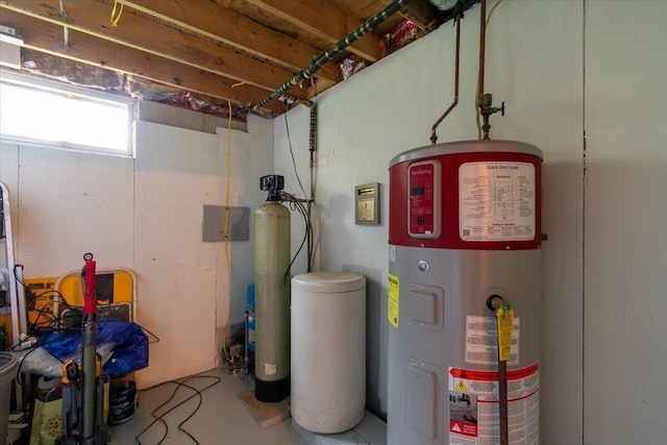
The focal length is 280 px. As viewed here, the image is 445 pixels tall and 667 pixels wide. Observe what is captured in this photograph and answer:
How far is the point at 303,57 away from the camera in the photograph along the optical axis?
2.05 metres

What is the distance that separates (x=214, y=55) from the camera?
80.0 inches

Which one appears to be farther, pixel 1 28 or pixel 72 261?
pixel 72 261

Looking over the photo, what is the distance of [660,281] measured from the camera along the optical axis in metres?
0.94

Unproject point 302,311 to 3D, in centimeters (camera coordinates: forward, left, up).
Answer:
(172, 19, -54)

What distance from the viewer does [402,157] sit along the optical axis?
1089 millimetres

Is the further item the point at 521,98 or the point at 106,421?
the point at 106,421

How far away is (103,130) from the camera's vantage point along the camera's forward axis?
7.45 feet

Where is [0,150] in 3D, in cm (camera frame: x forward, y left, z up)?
(182, 214, 46)

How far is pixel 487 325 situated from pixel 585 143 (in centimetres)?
80

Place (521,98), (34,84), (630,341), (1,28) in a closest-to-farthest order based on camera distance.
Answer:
(630,341) < (521,98) < (1,28) < (34,84)

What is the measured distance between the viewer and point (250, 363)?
102 inches

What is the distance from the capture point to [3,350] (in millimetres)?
1733

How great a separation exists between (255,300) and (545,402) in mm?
1762

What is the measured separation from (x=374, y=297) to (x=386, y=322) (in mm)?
172

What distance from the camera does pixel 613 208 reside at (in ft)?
3.37

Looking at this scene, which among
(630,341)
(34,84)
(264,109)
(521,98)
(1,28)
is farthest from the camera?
(264,109)

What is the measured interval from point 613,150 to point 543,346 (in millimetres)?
807

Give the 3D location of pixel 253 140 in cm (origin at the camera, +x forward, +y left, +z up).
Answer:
(285, 80, 83)

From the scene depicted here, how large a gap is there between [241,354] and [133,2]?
8.77ft

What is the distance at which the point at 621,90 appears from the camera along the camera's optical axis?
1.00 metres

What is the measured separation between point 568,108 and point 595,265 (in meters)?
0.61
